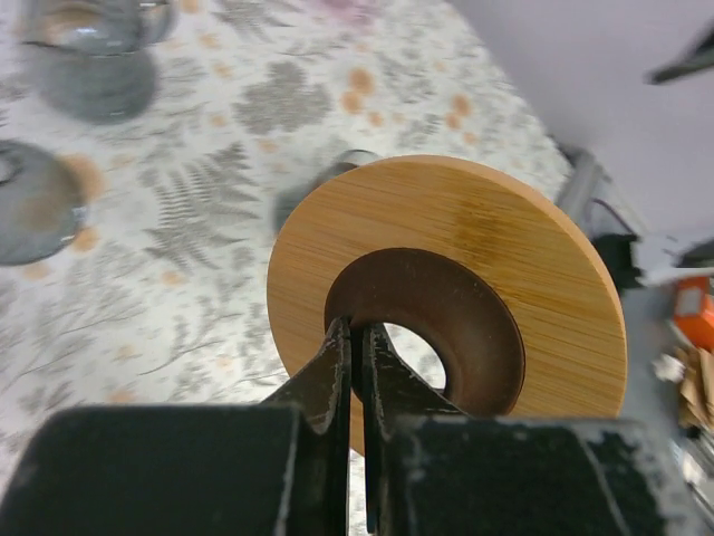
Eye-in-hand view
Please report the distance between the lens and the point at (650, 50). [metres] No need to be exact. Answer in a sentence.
Along the camera's viewing axis, the point at (650, 50) is 0.67 metres out.

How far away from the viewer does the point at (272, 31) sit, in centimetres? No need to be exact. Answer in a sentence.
The point at (272, 31) is at a depth of 53 centimetres.

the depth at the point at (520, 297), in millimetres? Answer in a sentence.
The point at (520, 297) appears at a camera distance of 121 millimetres.

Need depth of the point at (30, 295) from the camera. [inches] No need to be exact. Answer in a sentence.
The range from the camera to the point at (30, 295) is 14 inches.

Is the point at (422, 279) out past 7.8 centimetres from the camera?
Yes

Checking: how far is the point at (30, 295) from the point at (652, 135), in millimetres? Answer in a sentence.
The point at (652, 135) lies at a distance from the point at (30, 295) of about 920 millimetres.

